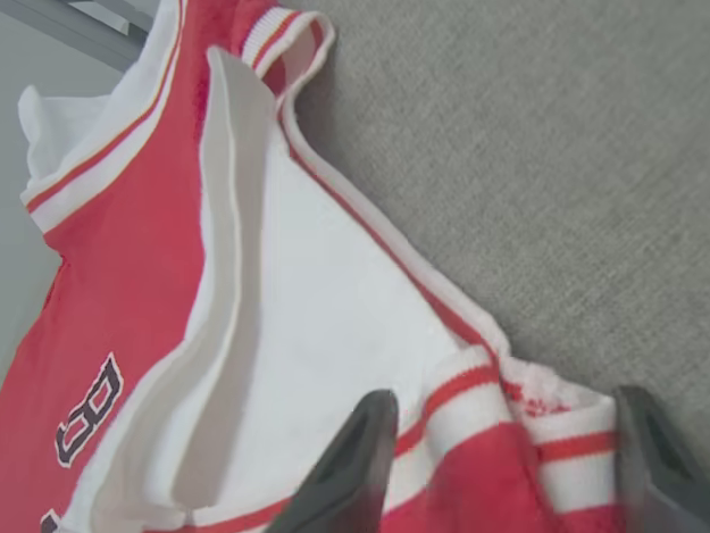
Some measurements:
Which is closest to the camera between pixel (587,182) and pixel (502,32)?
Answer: Going with pixel (587,182).
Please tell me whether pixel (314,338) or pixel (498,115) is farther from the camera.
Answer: Pixel (314,338) lies farther out.
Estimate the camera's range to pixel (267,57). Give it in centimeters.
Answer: That's 17.0 centimetres.
